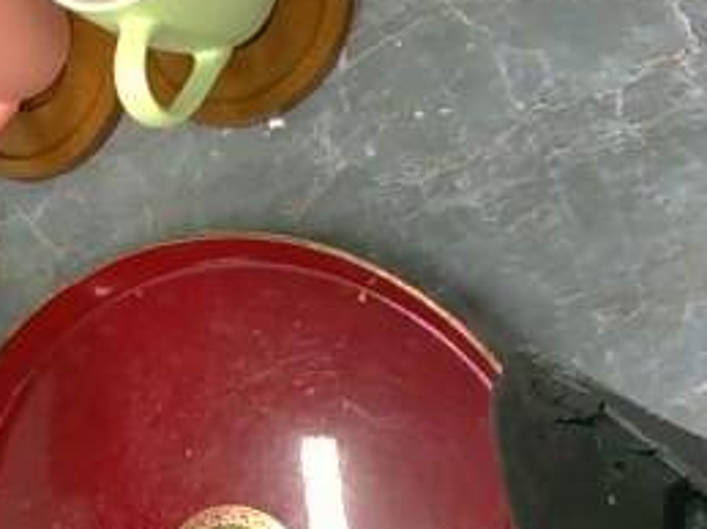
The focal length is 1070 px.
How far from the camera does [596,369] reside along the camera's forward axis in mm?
427

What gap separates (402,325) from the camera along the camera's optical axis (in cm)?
44.5

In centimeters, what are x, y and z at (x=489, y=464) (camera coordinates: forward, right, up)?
(43.1, 5.2, -7.8)

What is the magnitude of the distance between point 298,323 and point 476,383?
0.257ft

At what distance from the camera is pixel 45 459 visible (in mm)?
489

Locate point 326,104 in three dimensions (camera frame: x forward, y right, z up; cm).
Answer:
(47.1, -1.3, 7.0)

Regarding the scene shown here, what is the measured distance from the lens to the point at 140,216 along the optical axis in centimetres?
49.2

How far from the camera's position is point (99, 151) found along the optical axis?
0.502 meters

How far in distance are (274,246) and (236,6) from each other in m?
0.100

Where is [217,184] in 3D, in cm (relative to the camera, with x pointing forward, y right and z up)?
(48.2, -6.3, 3.7)

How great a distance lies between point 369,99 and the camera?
0.465 metres

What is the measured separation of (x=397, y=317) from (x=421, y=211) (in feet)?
0.150

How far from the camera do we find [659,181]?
428mm

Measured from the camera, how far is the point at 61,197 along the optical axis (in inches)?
19.91

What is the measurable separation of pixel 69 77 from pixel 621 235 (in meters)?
0.261

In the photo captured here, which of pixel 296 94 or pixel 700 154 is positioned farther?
pixel 296 94

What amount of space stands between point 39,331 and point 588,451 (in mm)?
399

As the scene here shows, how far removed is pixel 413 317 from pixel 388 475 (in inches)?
2.56

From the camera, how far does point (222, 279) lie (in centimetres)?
47.0
